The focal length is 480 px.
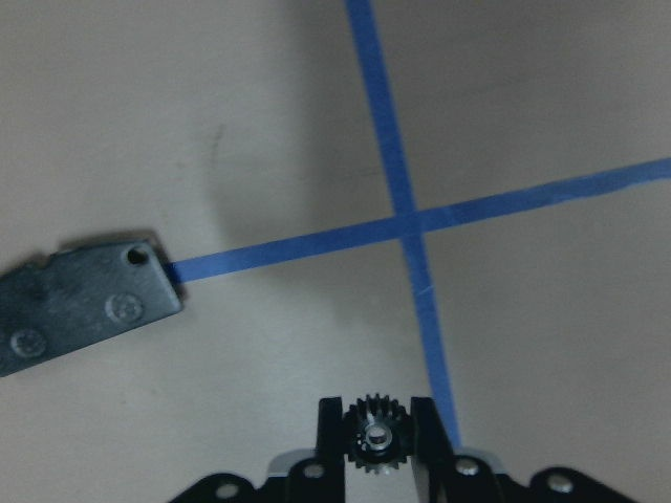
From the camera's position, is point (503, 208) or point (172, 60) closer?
point (172, 60)

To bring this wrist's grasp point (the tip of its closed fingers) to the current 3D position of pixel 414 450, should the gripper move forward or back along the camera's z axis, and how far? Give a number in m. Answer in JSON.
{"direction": "back", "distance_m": 0.022}

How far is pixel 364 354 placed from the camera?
0.22m

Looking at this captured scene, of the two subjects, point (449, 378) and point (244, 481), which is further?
point (449, 378)

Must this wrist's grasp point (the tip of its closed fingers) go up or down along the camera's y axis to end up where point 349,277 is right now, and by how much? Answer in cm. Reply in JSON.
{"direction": "up", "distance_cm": 4.7}

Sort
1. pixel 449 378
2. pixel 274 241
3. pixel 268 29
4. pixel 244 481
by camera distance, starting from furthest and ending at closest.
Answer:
pixel 449 378 → pixel 274 241 → pixel 268 29 → pixel 244 481

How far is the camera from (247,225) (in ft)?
0.66

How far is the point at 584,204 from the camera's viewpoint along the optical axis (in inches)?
8.21

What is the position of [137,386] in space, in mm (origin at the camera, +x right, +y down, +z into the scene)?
(-90, 60, 215)

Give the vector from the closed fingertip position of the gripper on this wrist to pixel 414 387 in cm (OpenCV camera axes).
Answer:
(2.3, 0.5, 6.5)

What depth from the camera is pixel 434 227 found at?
20.6 cm

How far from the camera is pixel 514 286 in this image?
21.6cm

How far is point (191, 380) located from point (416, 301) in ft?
0.35

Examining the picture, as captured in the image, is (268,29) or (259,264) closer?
(268,29)

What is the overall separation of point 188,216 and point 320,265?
5.8 cm

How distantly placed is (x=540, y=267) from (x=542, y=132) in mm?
59

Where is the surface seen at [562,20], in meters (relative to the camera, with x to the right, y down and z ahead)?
(0.087, -0.090, 0.188)

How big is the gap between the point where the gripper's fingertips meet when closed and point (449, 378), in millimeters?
76

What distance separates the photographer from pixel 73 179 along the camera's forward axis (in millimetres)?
191

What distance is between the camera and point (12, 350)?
0.20m

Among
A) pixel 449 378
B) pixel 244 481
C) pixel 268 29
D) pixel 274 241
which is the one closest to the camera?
pixel 244 481

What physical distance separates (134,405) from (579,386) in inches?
8.16

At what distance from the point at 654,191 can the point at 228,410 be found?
0.21 metres

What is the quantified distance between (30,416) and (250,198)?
14.0 cm

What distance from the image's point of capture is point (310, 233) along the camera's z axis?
8.01 inches

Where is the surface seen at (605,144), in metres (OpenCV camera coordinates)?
(0.111, -0.045, 0.202)

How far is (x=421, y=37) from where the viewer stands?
0.612ft
